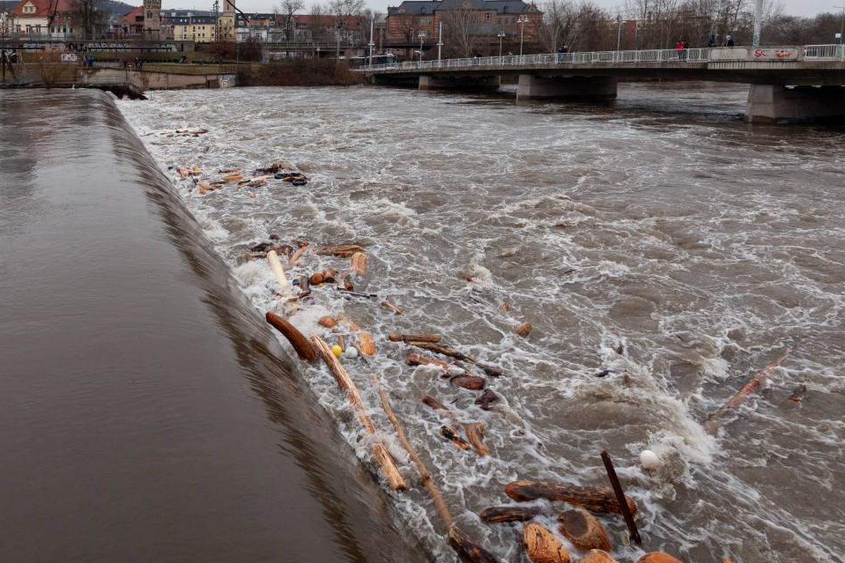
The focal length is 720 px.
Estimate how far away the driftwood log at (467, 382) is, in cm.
673.0
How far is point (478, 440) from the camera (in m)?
5.771
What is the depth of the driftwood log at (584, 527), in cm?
459.0
